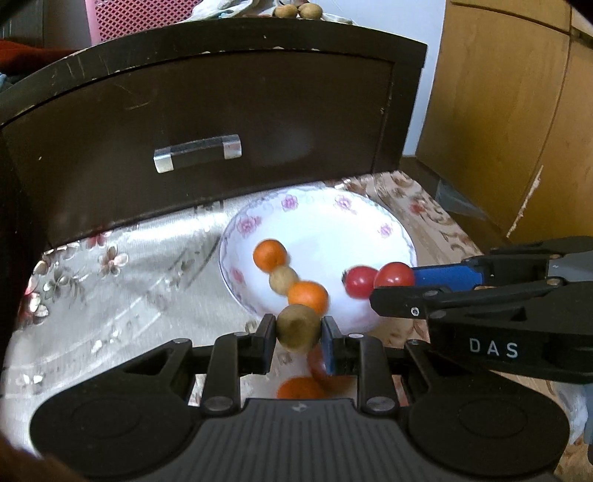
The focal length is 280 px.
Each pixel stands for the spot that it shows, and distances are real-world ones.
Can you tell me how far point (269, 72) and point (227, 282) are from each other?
0.206 meters

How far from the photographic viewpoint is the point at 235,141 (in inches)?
10.08

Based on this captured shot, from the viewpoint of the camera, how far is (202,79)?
21.0 centimetres

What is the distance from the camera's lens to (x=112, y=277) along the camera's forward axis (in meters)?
0.249

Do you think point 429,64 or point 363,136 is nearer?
point 363,136

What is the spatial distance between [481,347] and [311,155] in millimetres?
291

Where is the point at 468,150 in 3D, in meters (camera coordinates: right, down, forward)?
(0.502, -0.316, 0.661)

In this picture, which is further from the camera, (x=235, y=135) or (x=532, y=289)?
(x=235, y=135)

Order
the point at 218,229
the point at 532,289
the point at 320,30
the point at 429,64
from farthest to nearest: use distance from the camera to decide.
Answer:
the point at 429,64
the point at 218,229
the point at 320,30
the point at 532,289

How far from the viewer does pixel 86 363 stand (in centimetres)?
18.4

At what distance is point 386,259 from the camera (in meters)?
0.268

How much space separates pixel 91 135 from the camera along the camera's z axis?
19.8 cm

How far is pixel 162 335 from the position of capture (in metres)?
0.218

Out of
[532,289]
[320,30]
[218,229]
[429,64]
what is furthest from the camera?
[429,64]

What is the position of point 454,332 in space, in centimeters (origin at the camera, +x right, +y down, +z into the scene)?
(5.7, 2.7, 8.6)

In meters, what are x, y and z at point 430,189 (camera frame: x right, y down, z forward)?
(0.462, -0.237, 0.867)

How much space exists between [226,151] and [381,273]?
193 mm

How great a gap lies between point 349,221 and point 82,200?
12.28 inches

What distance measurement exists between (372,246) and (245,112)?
7.57 inches

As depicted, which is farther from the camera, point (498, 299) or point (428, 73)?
point (428, 73)

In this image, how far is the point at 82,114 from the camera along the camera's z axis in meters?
0.178

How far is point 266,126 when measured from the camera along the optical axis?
0.273m

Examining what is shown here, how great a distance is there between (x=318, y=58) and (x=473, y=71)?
25.39 inches
